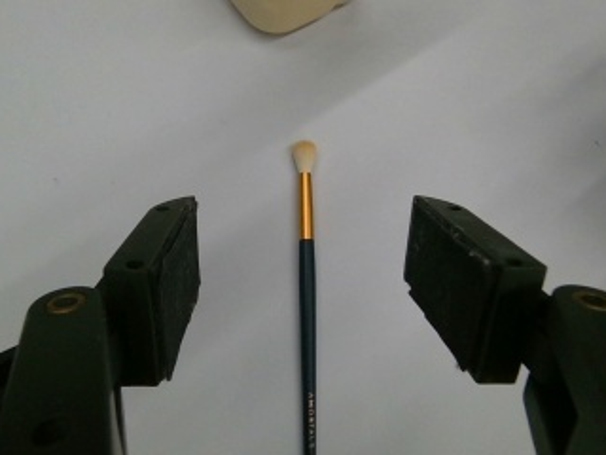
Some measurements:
pixel (211, 334) observed depth = 0.188 metres
pixel (59, 65) depth (from camera) = 0.206 metres
the brush @ (307, 285) depth (from camera) = 0.198 metres
lens-to-pixel (345, 150) distance = 0.228 metres
